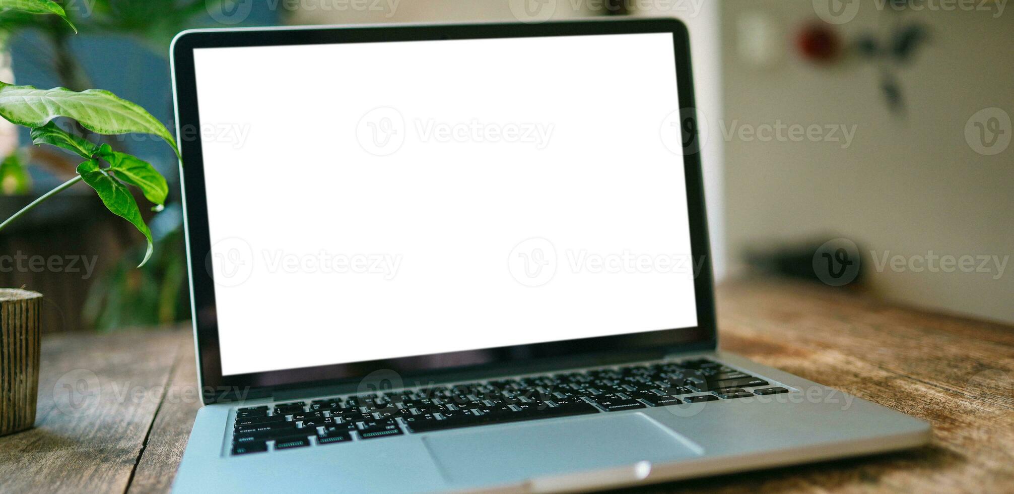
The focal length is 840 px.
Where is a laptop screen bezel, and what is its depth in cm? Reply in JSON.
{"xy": [418, 363], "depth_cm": 44.1}
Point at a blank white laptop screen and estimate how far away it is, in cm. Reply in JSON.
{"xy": [441, 196], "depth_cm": 45.1}
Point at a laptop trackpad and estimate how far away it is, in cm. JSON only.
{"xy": [555, 447], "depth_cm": 34.8}
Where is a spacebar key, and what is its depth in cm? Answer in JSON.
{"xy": [502, 417], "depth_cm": 38.2}
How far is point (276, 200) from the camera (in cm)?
43.0
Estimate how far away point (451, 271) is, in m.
0.45
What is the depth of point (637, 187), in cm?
47.4
